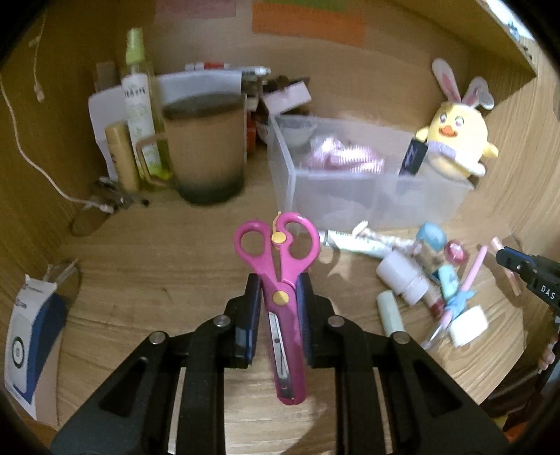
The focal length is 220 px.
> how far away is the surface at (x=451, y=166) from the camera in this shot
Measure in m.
0.322
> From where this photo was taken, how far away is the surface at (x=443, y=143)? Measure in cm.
31.8
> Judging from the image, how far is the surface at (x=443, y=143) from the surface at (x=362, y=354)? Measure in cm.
45.5
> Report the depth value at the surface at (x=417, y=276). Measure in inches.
6.0
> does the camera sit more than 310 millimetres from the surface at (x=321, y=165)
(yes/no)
No
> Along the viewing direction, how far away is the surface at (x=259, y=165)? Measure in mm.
314
